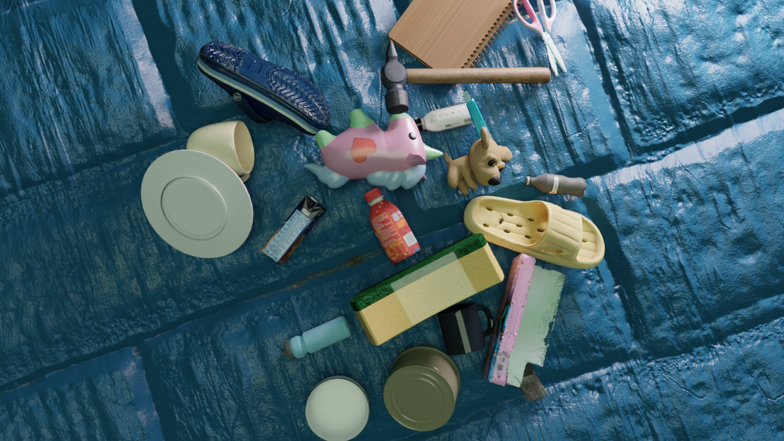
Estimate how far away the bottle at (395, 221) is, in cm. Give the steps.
Edge pixels: (370, 190), (407, 257)
Actual size ≈ 14.0 cm
Size in pixels = √((407 - 370)² + (257 - 190)²) = 77 px
Focal length ≈ 560 px
Depth = focal length × actual size / size in pixels = 560 × 14.0 / 77 = 101.8 cm
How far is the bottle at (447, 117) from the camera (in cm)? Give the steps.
Edge pixels: (417, 125), (469, 112)
Actual size ≈ 9.9 cm
Size in pixels = √((469 - 417)² + (125 - 112)²) = 54 px
Depth = focal length × actual size / size in pixels = 560 × 9.9 / 54 = 102.7 cm
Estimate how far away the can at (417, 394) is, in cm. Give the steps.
Edge pixels: (421, 346), (421, 431)
Actual size ≈ 15.0 cm
Size in pixels = 431 - 346 = 85 px
Depth = focal length × actual size / size in pixels = 560 × 15.0 / 85 = 98.8 cm
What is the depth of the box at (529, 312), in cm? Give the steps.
Edge pixels: (533, 257), (501, 385)
Actual size ≈ 23.5 cm
Size in pixels = √((533 - 501)² + (385 - 257)²) = 132 px
Depth = focal length × actual size / size in pixels = 560 × 23.5 / 132 = 99.7 cm
